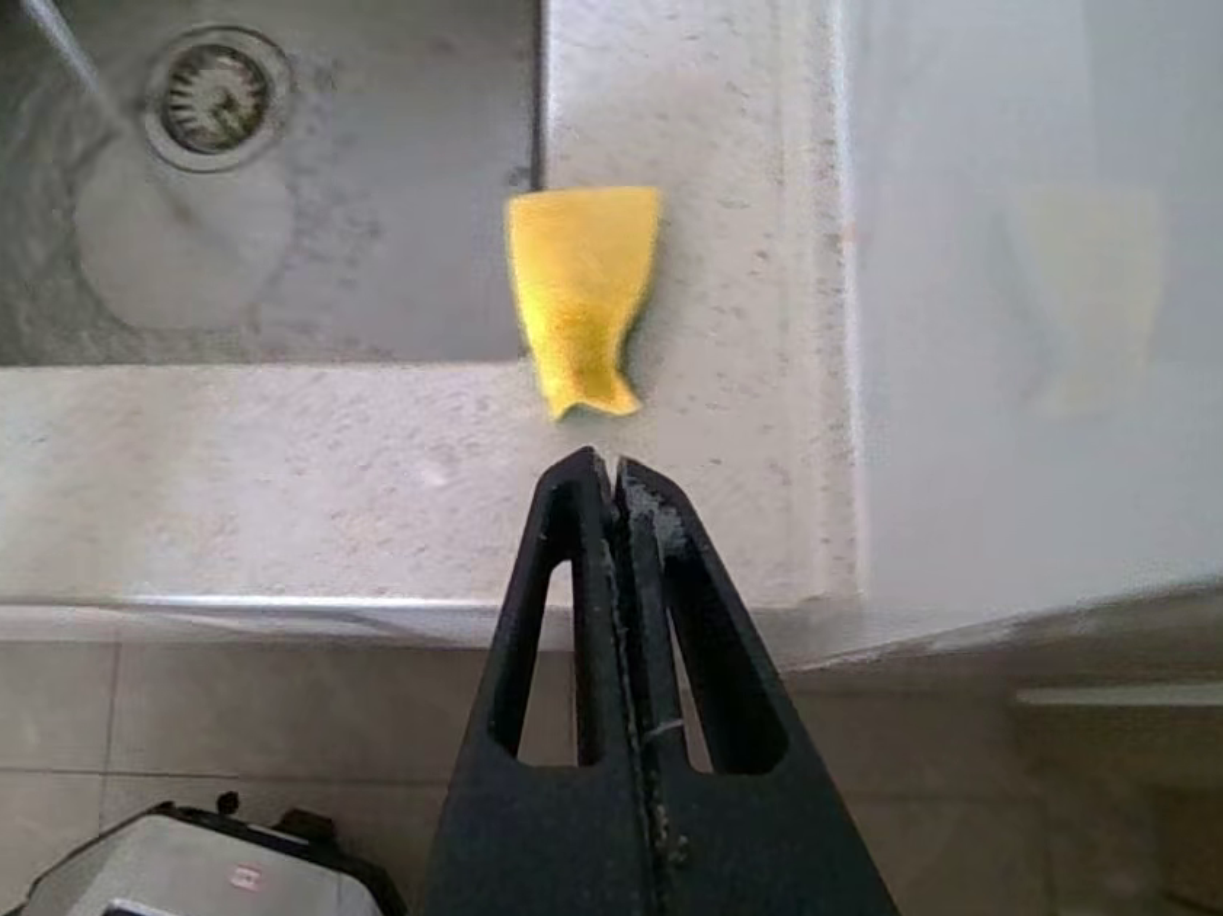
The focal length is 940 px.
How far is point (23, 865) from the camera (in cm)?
135.7
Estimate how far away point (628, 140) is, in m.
0.41
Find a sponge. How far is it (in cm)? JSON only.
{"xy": [580, 291], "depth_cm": 37.7}
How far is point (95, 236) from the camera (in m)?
0.67
